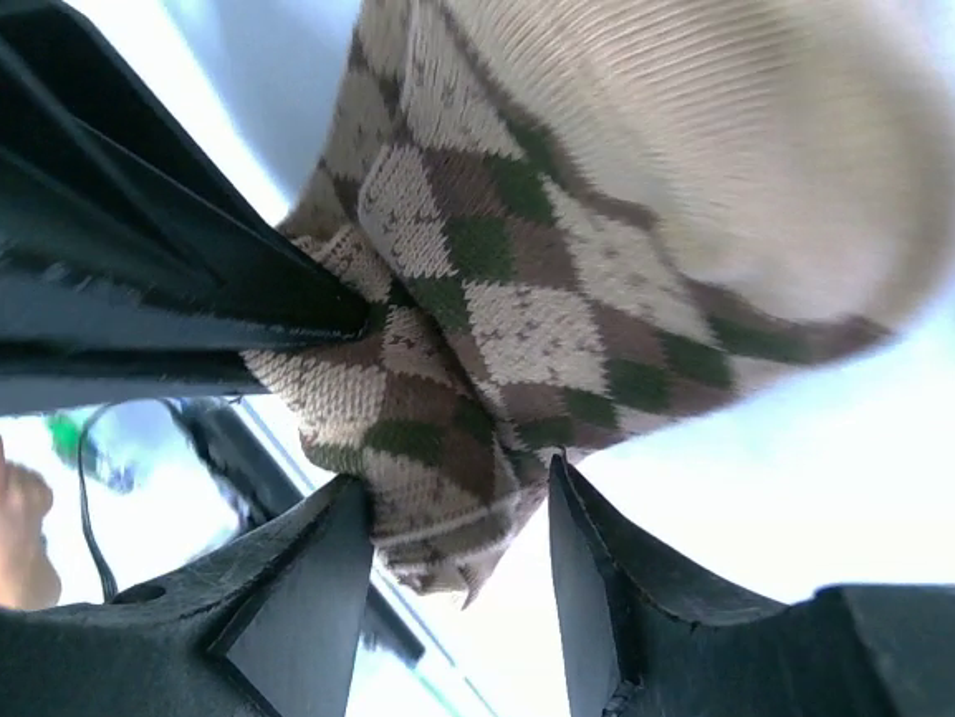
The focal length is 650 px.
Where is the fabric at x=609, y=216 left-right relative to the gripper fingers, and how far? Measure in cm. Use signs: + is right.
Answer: +2.5
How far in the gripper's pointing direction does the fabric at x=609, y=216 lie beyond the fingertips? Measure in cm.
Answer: 0.6
